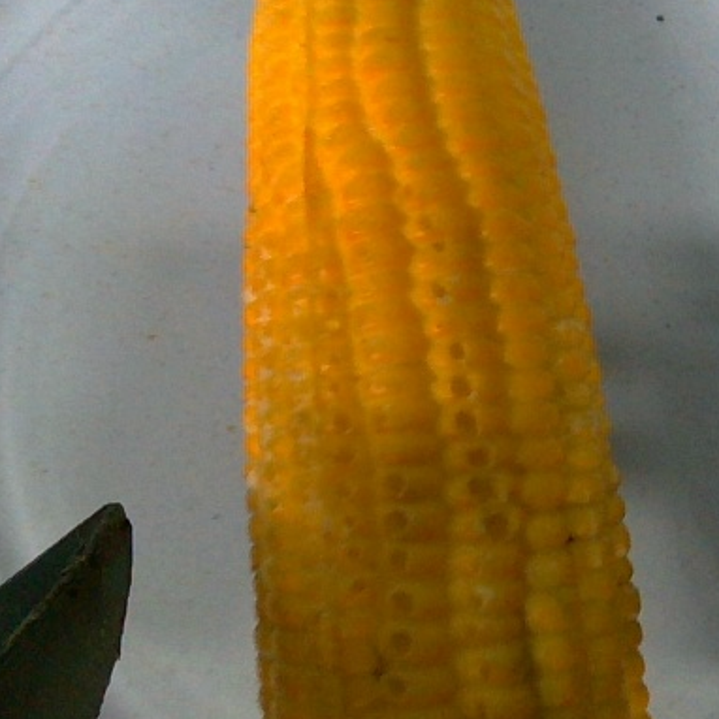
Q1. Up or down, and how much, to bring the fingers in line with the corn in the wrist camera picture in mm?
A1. 29 millimeters up

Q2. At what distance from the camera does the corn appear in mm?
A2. 80 millimeters

